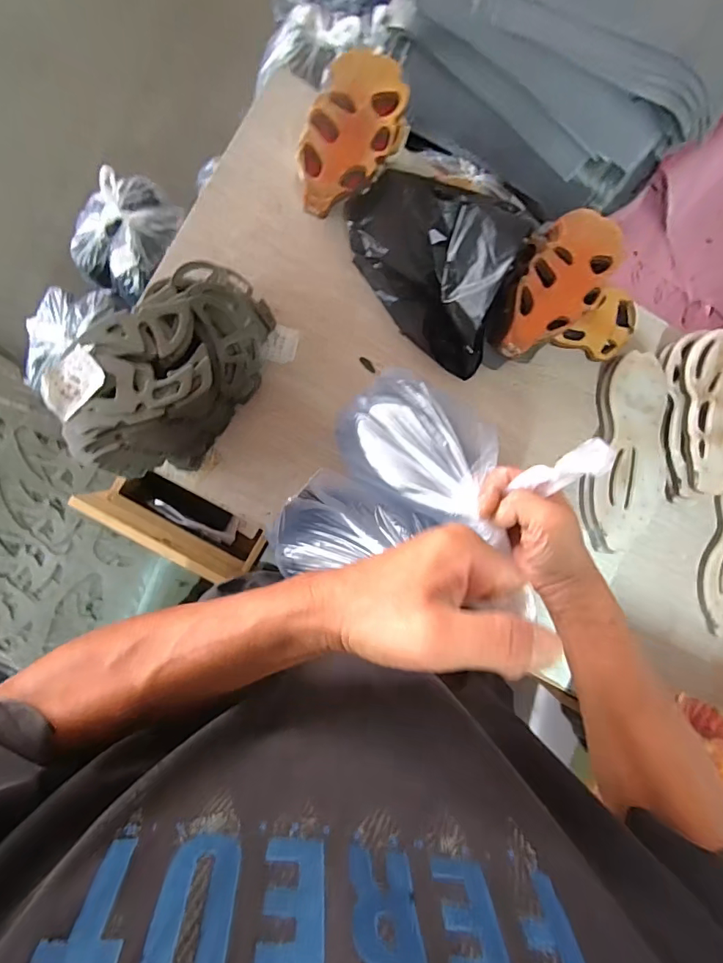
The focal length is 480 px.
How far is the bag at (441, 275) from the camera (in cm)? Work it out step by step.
Endpoints: (346, 206), (509, 272)
Actual size ≈ 22.6 cm
Size in the image = sqrt((509 - 346)^2 + (272 - 206)^2) = 176 px
Depth = focal length * actual size / size in the image = 480 * 22.6 / 176 = 61.6 cm
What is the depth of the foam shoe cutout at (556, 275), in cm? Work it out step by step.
Endpoints: (588, 209), (589, 357)
Actual size ≈ 19.0 cm
Size in the image = sqrt((589 - 588)^2 + (357 - 209)^2) = 148 px
Depth = focal length * actual size / size in the image = 480 * 19.0 / 148 = 61.6 cm
